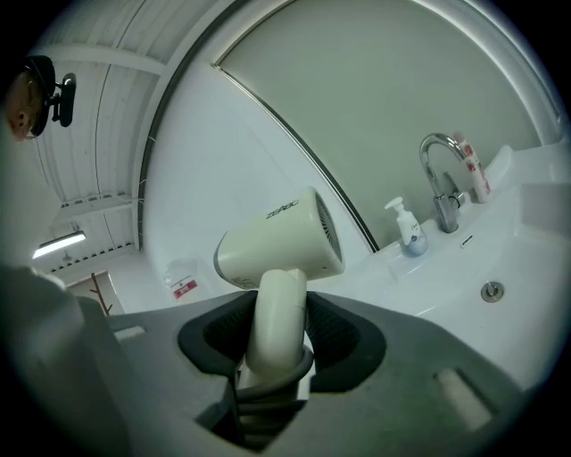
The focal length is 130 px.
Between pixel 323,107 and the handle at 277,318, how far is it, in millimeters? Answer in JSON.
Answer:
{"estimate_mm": 705}
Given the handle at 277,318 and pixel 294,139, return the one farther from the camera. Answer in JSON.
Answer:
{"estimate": "pixel 294,139"}
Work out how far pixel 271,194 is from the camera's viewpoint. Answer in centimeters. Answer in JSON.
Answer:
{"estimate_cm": 50.3}
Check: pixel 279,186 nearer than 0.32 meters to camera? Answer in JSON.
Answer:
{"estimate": false}
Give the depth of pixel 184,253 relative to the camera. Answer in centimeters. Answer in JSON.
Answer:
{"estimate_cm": 105.5}
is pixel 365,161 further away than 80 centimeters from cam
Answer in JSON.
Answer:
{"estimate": false}
